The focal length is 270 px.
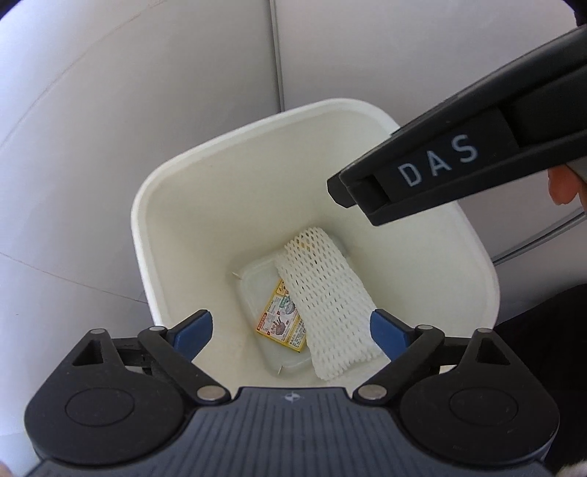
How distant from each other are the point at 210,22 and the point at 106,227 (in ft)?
0.776

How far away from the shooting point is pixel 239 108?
314 mm

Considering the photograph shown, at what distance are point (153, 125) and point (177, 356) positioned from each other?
0.775 ft

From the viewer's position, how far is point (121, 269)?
11.02 inches

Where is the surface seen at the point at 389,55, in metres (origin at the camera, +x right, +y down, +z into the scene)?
(0.082, -0.161, 0.181)

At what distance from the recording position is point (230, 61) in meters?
0.249

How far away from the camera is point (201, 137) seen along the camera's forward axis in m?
0.290

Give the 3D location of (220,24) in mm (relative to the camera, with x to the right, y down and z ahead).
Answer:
(-76, -223, 199)

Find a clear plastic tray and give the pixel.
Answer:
(253,290)

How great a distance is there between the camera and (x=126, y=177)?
0.228 meters

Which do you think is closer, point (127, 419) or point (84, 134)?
point (127, 419)

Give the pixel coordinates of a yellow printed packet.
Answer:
[283,319]

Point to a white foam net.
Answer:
(327,294)

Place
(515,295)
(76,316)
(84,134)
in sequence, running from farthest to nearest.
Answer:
(515,295)
(76,316)
(84,134)

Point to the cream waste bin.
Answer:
[139,220]

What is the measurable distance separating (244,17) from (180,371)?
1.053ft

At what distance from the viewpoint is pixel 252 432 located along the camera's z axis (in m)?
0.045

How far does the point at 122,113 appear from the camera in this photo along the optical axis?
0.595 feet

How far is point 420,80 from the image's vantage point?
0.597 feet

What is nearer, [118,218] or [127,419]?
[127,419]

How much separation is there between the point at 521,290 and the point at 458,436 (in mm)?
377
